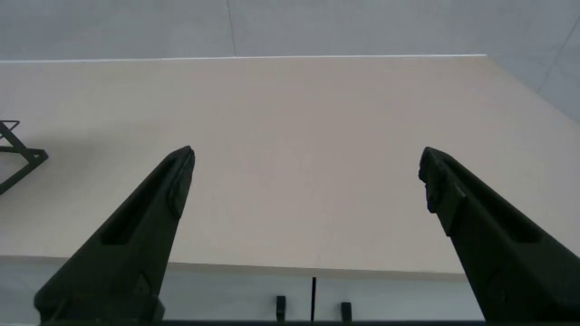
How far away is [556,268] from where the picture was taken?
65 millimetres

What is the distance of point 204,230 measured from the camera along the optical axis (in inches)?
13.43

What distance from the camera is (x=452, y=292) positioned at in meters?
0.33

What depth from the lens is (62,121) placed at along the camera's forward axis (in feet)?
1.70

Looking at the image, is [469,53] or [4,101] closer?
[4,101]

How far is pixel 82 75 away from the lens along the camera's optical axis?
0.65 m

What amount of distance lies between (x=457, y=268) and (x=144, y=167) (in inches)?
16.21

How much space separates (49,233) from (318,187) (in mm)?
330

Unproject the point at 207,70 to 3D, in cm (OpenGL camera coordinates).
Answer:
(-17.7, 20.3, -64.2)

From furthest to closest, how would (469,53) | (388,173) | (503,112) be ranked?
(469,53), (503,112), (388,173)

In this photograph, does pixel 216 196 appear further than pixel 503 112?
No

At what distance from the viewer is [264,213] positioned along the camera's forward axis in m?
0.36

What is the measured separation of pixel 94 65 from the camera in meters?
0.69

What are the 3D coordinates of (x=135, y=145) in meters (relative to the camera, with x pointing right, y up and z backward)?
(-0.241, 0.028, -0.460)

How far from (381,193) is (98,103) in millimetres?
538

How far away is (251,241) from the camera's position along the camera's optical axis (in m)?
0.33

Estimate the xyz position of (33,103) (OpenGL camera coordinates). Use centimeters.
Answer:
(-49.6, 11.6, -56.7)

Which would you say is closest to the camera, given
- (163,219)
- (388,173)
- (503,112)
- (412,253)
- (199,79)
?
(163,219)

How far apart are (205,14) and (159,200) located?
0.76m

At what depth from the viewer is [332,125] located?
1.575 ft

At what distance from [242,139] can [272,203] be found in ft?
0.45

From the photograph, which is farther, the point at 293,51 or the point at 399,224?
the point at 293,51

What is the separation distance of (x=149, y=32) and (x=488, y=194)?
0.86 metres
